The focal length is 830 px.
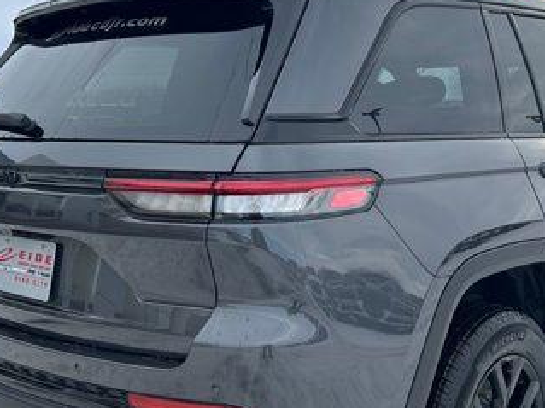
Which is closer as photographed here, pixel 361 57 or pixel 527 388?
pixel 361 57

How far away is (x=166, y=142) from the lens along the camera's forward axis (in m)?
2.12

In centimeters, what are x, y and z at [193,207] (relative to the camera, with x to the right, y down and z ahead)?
(-19, 1, 200)

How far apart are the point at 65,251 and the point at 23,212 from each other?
187mm

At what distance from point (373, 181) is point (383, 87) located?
32cm

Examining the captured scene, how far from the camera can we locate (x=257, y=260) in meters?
1.95

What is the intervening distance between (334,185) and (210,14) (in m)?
0.63

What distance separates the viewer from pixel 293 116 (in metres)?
2.05

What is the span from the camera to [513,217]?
8.17 feet

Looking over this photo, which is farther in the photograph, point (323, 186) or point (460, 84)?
point (460, 84)

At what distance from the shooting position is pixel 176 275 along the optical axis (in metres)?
2.04

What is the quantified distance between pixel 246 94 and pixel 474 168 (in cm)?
75

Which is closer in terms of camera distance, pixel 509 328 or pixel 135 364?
pixel 135 364

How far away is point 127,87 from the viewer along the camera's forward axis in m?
2.38

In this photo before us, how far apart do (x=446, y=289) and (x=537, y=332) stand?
0.59 metres

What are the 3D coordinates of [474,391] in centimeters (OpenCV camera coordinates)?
(59, 55, 237)

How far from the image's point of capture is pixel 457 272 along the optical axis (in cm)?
227

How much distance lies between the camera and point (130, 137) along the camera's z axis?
2214 millimetres

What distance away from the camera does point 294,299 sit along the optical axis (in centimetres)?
196

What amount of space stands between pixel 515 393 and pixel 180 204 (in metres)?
1.35

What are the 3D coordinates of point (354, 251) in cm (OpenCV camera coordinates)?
(20, 12, 203)
